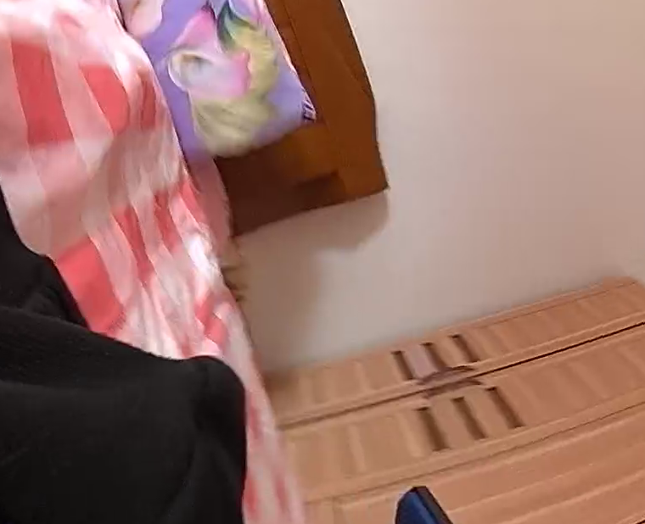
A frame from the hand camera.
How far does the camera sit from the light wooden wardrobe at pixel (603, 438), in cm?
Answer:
129.8
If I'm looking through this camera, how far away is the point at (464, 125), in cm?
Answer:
194.6
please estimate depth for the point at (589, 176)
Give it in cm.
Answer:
206.3
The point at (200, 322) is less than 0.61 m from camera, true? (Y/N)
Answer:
Y
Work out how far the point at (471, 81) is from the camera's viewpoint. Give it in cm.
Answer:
190.4
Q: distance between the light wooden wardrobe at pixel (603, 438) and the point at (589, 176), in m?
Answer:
1.201
